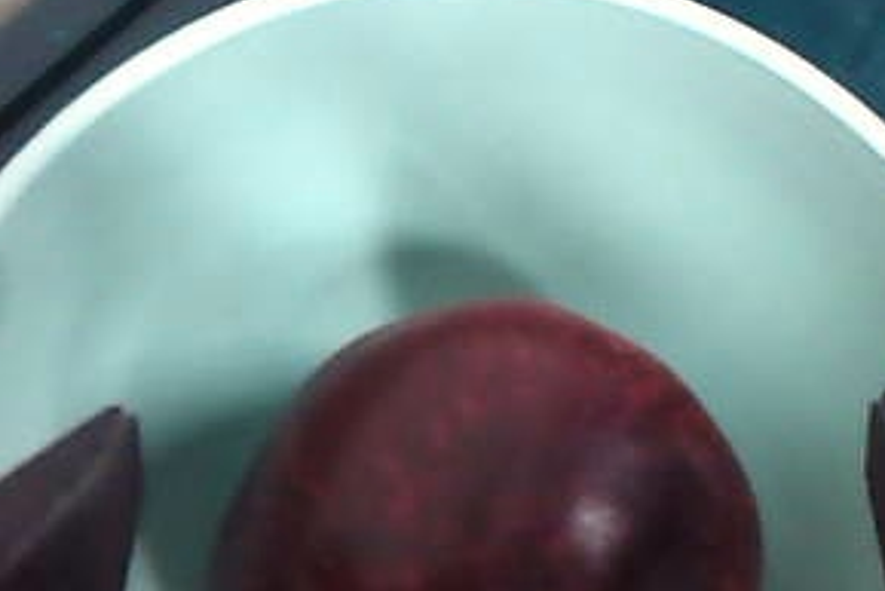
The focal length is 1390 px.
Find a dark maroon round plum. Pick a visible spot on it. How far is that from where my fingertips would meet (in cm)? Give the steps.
Where the fingertips would meet: pixel (521, 439), depth ≈ 12.3 cm
Dark maroon round plum: pixel (482, 580), depth ≈ 13.0 cm
Ahead = object depth - fingertip depth = 13.0 - 12.3 = 0.7 cm
Right of the fingertips ≈ -0.4 cm
Down from the fingertips ≈ 1.5 cm
Straight-line distance = sqrt(ahead^2 + right^2 + down^2) = sqrt(0.7^2 + (-0.4)^2 + 1.5^2) = 1.7 cm
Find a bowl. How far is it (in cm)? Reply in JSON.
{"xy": [359, 148], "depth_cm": 18.2}
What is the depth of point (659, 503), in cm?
13.8
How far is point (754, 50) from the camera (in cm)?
16.4
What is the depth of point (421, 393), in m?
0.14
